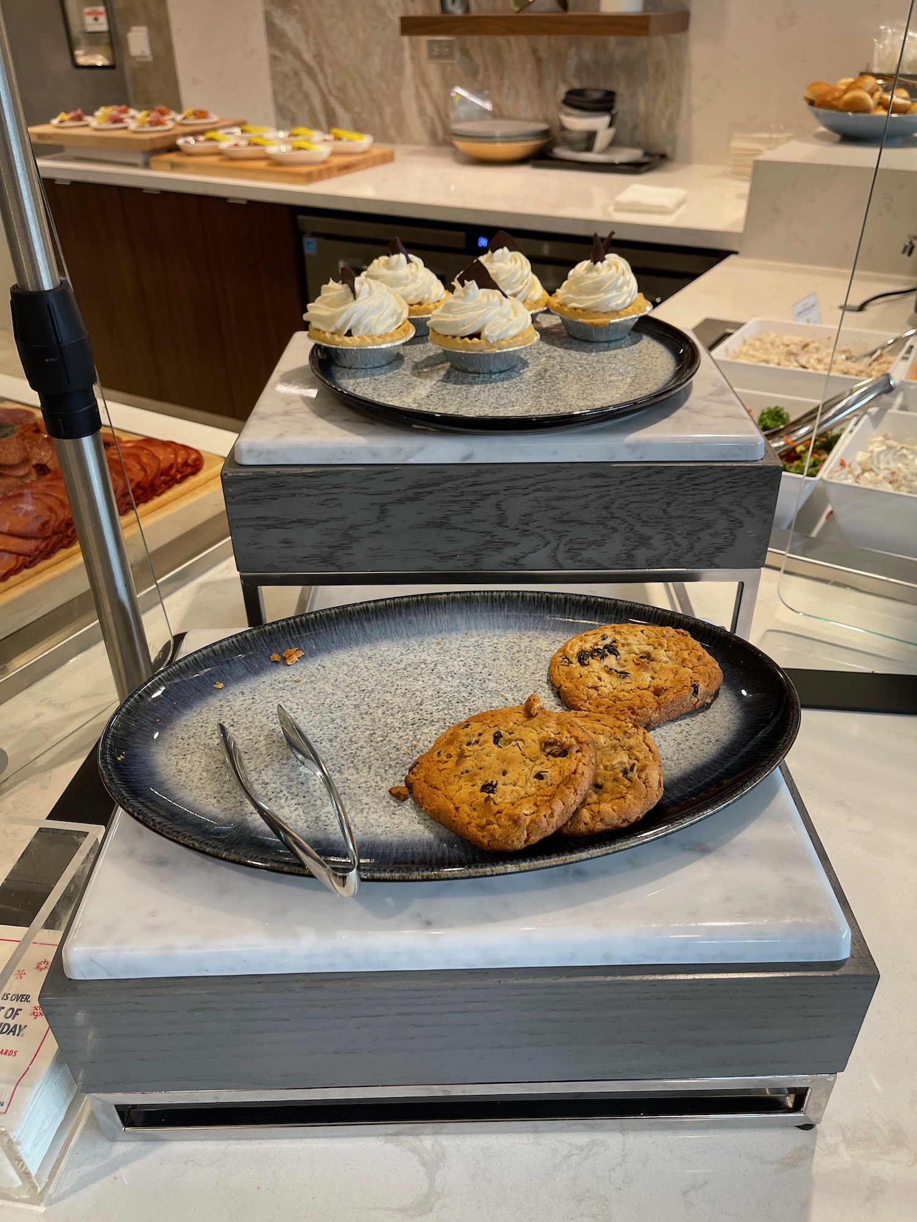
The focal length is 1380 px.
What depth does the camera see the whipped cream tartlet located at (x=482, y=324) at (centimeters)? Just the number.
101.2

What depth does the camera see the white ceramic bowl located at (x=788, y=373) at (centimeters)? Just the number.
140.2

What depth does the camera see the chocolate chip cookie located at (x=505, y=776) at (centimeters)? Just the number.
70.2

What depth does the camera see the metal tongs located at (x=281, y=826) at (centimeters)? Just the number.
66.4

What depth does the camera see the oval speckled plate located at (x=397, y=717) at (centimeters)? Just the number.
78.2

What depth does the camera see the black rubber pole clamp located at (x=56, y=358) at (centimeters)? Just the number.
77.9

